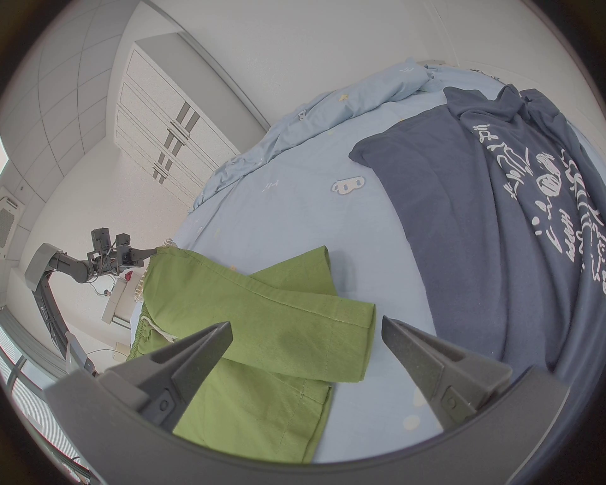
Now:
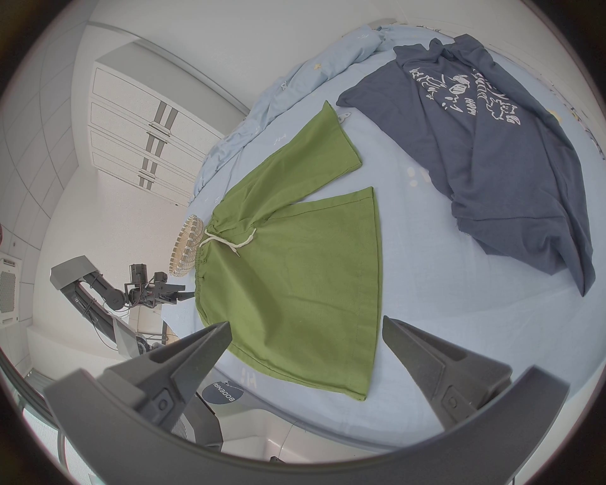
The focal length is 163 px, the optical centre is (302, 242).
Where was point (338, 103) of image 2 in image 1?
[351, 156]
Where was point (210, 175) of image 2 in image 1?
[210, 194]
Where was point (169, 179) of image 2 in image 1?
[181, 180]
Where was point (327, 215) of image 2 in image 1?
[252, 385]
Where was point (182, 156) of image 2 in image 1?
[197, 162]
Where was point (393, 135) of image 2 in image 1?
[426, 274]
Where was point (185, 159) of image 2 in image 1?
[199, 165]
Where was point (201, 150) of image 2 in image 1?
[215, 161]
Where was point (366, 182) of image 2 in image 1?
hidden
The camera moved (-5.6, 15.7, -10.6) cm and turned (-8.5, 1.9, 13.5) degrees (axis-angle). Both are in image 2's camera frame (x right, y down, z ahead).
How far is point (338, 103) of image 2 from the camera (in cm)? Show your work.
Match in image 1: (351, 156)
Lens distortion: too large to triangulate
Estimated depth: about 32.8 cm
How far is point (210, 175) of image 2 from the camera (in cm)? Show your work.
Match in image 1: (210, 194)
Lens distortion: too large to triangulate
Estimated depth: about 92.9 cm
